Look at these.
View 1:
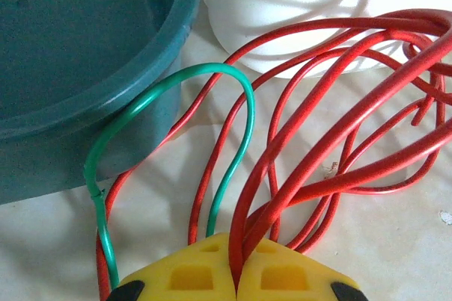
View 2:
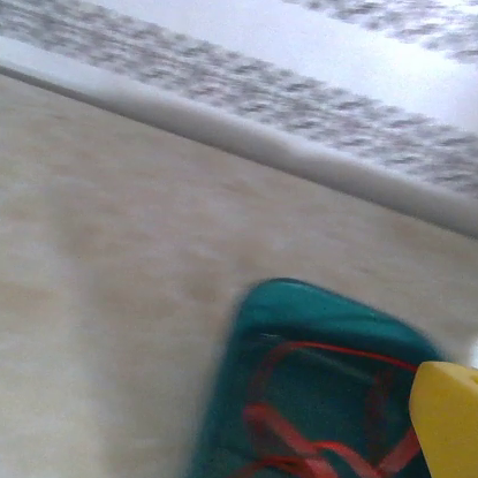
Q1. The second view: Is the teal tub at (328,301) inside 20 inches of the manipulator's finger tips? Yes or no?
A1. yes

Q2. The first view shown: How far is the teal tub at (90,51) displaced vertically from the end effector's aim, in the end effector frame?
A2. up: 2.0 inches

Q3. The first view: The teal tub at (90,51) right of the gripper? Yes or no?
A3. no

